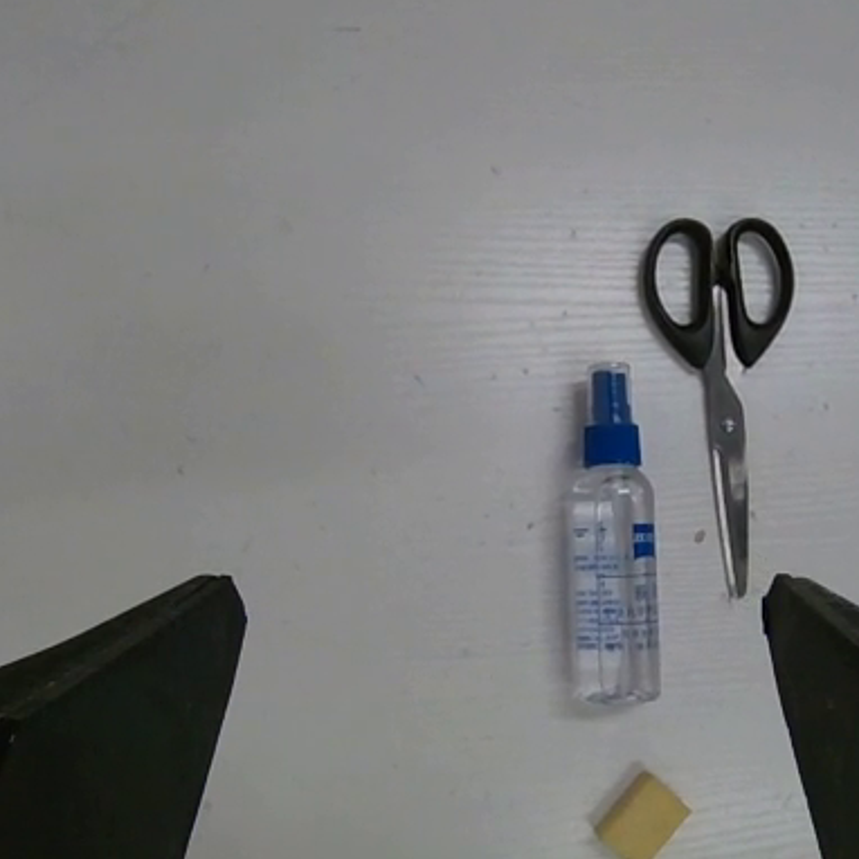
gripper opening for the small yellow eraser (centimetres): 3
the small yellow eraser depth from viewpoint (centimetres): 34
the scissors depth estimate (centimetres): 36
